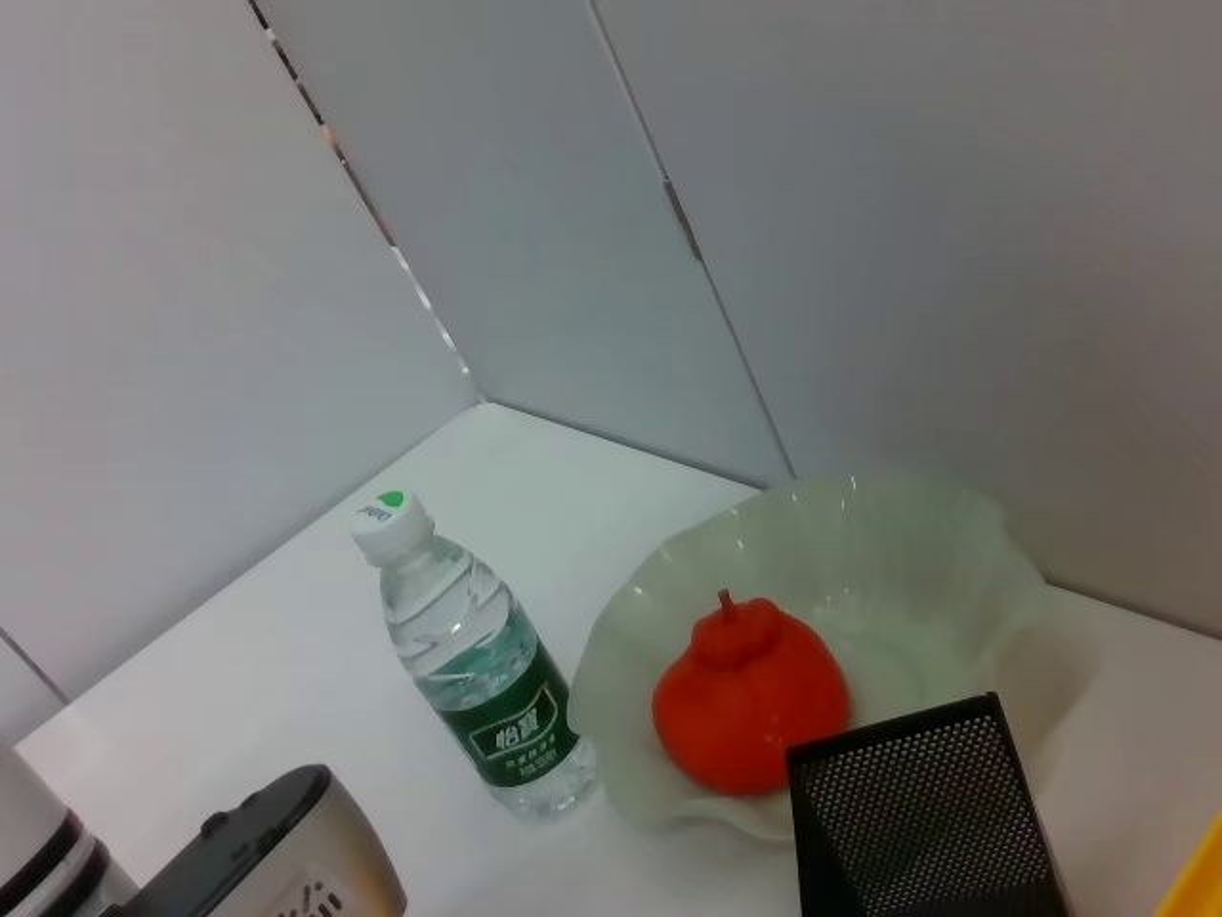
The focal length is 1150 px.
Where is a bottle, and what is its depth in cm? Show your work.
Pixel: (472, 656)
Opposite edges: (418, 689), (527, 616)
Apparent size = sqrt((527 - 418)^2 + (689 - 616)^2) = 131 px
Real size ≈ 5.9 cm
Depth = focal length * real size / apparent size = 1150 * 5.9 / 131 = 51.8 cm
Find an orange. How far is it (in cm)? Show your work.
Pixel: (749, 694)
Opposite edges: (699, 784), (805, 625)
Apparent size = sqrt((805 - 699)^2 + (784 - 625)^2) = 191 px
Real size ≈ 8.4 cm
Depth = focal length * real size / apparent size = 1150 * 8.4 / 191 = 50.6 cm
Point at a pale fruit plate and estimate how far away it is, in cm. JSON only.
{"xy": [953, 554], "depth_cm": 53.3}
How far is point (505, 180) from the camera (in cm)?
71.5
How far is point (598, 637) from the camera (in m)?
0.562
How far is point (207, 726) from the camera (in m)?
0.756
